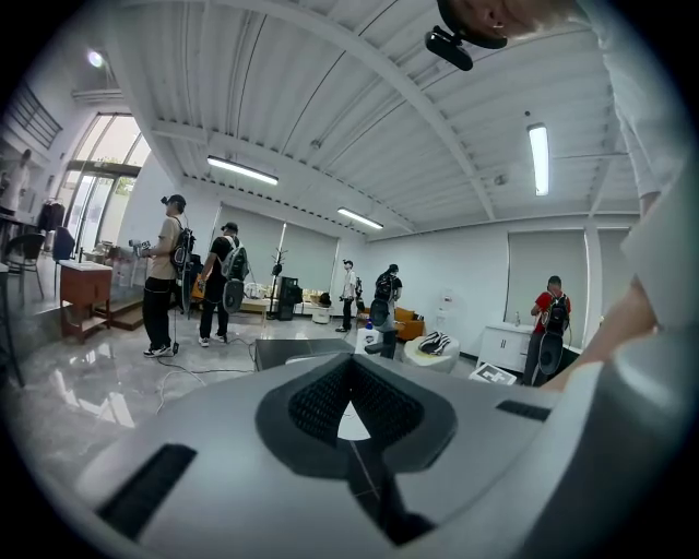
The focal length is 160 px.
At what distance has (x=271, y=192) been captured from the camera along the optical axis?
3367 millimetres

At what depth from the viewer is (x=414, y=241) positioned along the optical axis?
4024 millimetres

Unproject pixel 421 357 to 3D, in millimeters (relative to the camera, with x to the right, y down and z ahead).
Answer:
(1014, 1158, 2054)

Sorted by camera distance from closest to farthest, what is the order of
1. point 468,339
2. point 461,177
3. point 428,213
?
point 461,177, point 468,339, point 428,213

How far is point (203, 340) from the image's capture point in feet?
5.405

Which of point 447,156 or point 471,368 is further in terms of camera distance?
point 471,368

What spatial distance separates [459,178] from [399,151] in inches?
39.81

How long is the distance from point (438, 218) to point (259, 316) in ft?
15.409

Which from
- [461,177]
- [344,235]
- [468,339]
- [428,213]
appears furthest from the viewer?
[344,235]

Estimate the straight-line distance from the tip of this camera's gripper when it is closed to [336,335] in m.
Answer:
3.417

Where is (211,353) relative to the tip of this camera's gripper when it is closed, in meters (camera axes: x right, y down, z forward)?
(-1.650, 0.887, 1.417)

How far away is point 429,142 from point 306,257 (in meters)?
3.881

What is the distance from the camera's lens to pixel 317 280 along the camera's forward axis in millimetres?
4747

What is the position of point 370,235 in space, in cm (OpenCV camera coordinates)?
(72.3, -129.0, 522.3)

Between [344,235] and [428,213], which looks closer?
[428,213]

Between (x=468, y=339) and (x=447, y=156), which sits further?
(x=468, y=339)

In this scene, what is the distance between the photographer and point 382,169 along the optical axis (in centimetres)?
221.0

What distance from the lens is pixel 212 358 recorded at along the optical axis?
1.427 m

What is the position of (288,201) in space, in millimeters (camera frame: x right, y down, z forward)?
(-1469, -1820, 3744)

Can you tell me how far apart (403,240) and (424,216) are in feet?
3.235

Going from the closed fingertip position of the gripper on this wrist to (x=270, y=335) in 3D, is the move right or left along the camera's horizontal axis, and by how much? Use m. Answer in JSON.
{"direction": "left", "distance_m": 1.347}

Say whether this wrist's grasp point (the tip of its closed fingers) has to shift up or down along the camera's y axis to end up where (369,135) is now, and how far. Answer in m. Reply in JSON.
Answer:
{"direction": "up", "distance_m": 1.716}

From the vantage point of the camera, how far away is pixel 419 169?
202.9cm

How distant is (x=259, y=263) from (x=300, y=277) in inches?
46.19

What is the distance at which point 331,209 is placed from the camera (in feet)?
12.790

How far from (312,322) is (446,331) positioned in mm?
3054

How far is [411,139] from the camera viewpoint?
153.9cm
